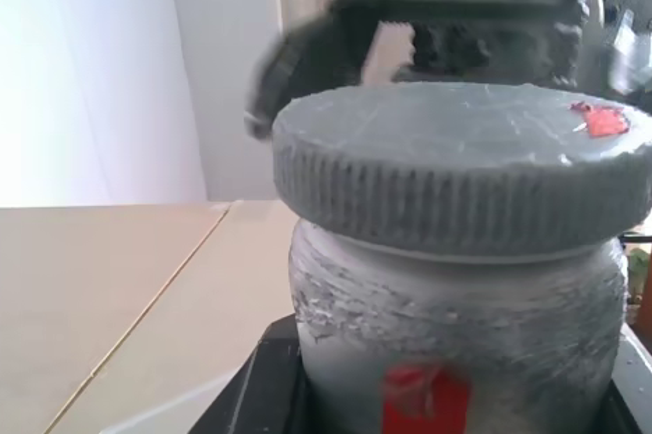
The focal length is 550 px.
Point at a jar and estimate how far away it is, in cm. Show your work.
Location: (413, 408)
Edges: (303, 356), (617, 337)
Size in pixels = √((617 − 303)² + (356 − 337)²) = 315 px
True size ≈ 3.8 cm
Distance from the camera = focal length × true size / size in pixels = 550 × 3.8 / 315 = 6.6 cm
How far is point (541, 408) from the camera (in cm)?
6.3
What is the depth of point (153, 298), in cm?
48.5
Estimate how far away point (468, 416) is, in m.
0.062
